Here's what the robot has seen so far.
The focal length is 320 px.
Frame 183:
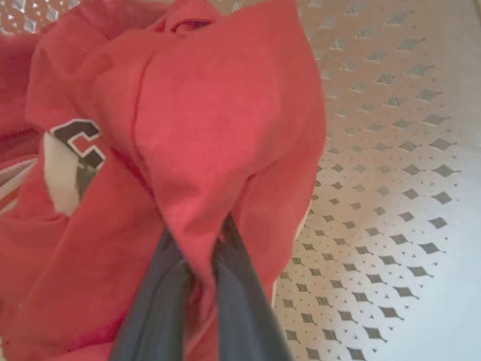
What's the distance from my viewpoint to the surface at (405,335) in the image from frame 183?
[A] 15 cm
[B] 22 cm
A
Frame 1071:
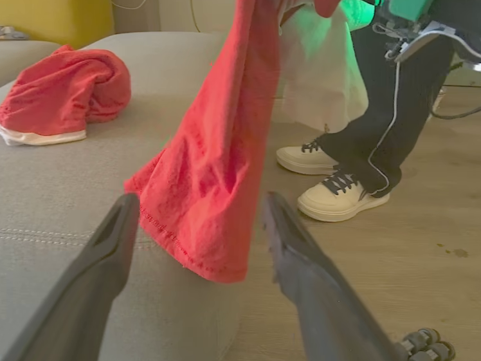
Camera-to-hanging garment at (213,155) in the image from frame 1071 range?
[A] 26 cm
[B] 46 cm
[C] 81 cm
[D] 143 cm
A
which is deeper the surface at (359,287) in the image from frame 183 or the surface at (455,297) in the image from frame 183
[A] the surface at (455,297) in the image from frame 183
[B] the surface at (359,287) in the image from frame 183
B
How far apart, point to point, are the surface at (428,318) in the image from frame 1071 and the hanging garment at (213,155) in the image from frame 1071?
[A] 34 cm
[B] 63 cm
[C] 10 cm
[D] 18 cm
B
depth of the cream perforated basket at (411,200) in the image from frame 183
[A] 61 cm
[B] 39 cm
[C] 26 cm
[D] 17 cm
D
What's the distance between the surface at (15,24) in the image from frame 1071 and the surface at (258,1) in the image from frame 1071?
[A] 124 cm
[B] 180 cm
A
